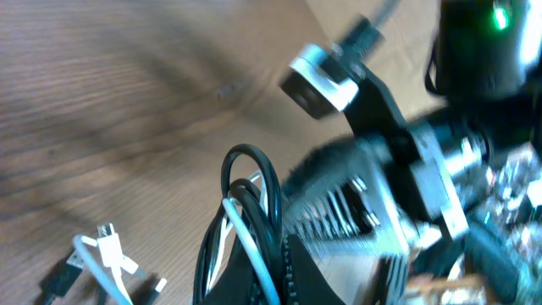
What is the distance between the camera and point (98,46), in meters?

0.292 m.

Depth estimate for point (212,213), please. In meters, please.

0.316 m.

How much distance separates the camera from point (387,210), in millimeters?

145 mm.

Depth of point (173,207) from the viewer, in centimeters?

28.6 cm.

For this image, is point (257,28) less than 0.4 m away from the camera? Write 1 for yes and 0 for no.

0

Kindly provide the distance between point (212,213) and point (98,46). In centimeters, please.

22.0 cm.

